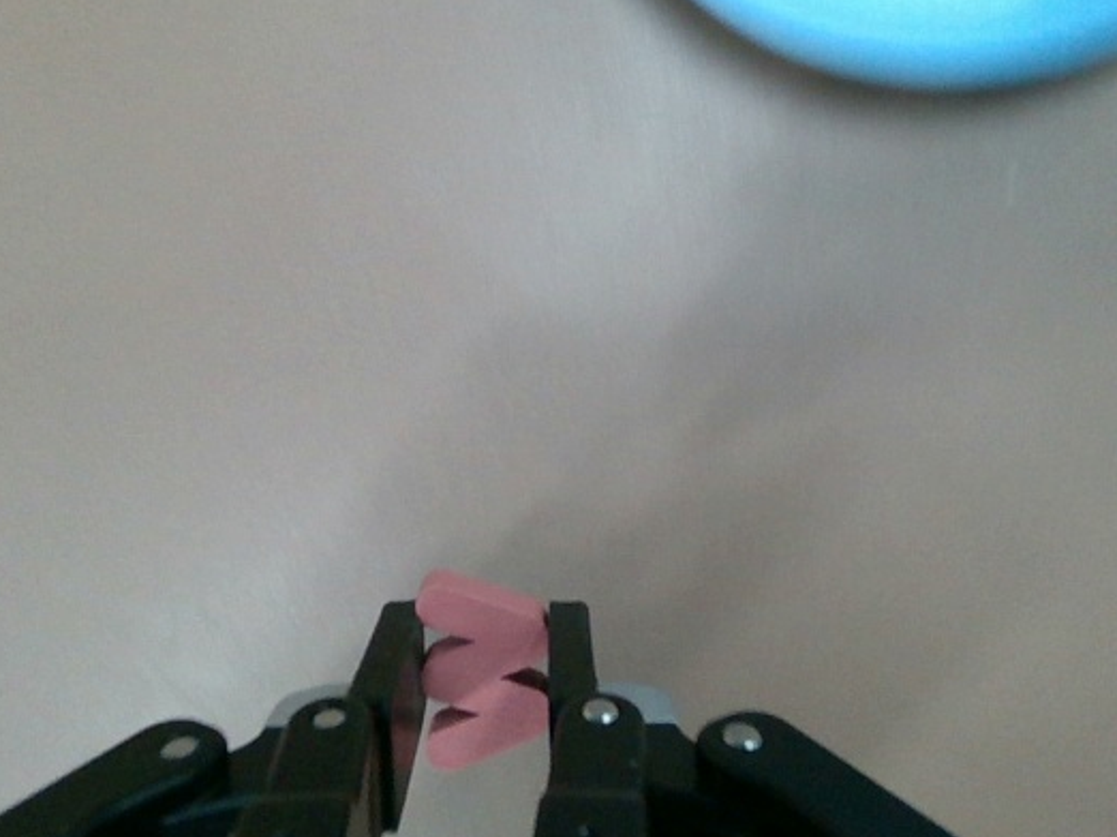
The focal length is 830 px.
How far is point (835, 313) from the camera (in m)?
0.23
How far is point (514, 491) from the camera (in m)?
0.25
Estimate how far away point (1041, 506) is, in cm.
22.9
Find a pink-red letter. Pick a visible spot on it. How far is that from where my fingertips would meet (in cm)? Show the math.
Where the fingertips would meet: at (485, 643), depth ≈ 16.4 cm
Pink-red letter: at (478, 692), depth ≈ 15.1 cm
Forward = object depth - fingertip depth = 15.1 - 16.4 = -1.3 cm
Right of the fingertips ≈ 0.0 cm
Down from the fingertips ≈ 0.5 cm
Total distance = √(forward² + right² + down²) = √((-1.3)² + 0.0² + 0.5²) = 1.4 cm
